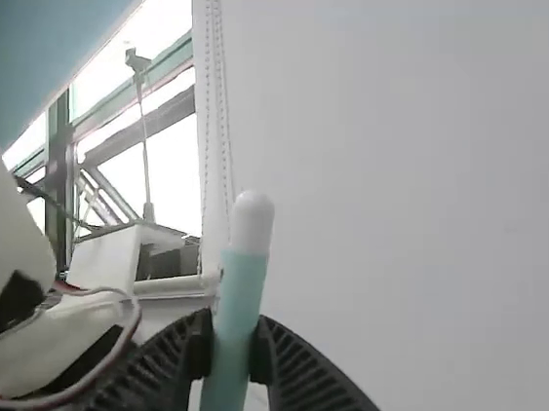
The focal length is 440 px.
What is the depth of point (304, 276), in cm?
54.4
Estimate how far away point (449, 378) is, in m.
0.41
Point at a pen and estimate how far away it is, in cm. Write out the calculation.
Location: (234, 292)
Edge pixels: (212, 327), (253, 333)
Size in pixels = √((253 - 212)² + (333 - 327)²) = 41 px
True size ≈ 1.1 cm
Depth = focal length × true size / size in pixels = 440 × 1.1 / 41 = 11.8 cm
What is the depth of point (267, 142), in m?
0.61
